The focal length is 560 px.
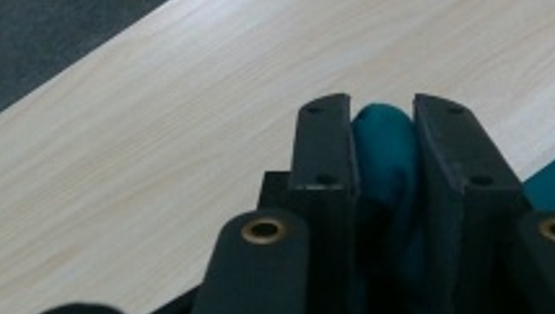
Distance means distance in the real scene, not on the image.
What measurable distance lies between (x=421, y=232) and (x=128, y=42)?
0.984ft

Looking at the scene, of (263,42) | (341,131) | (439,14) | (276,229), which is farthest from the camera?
(263,42)

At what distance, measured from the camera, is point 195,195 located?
30.2 centimetres

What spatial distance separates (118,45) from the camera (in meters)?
0.36

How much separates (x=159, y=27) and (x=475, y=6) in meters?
0.19

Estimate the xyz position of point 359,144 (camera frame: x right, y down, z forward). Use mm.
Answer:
(16, -3, 107)

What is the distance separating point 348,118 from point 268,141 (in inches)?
7.61

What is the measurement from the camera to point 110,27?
4.362ft

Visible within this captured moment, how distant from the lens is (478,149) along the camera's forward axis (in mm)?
86

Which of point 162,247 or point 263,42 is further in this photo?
point 263,42

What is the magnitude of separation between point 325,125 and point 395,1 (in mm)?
229

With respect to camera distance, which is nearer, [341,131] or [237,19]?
[341,131]

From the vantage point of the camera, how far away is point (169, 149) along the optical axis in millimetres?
318

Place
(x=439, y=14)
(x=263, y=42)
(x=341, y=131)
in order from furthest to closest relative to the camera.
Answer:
(x=263, y=42) > (x=439, y=14) > (x=341, y=131)

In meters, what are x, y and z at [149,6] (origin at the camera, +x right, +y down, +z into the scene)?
(-0.296, -0.351, 1.316)

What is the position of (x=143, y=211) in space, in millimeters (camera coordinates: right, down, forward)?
(-69, 28, 309)

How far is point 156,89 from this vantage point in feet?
1.10

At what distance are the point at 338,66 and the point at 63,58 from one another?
3.873 feet

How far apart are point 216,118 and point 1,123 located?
0.481 feet

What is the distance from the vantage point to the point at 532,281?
0.203ft

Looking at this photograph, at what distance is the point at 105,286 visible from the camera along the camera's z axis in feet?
0.98

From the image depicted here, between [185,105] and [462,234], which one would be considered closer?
[462,234]

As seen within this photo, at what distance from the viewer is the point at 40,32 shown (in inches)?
55.17
